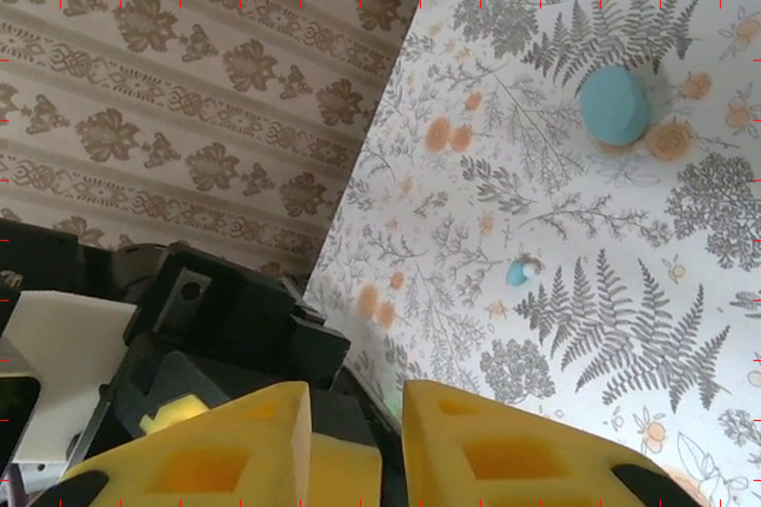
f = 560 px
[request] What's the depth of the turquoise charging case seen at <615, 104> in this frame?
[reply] 393 mm.
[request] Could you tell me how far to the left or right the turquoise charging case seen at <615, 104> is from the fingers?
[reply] Right: 191 mm.
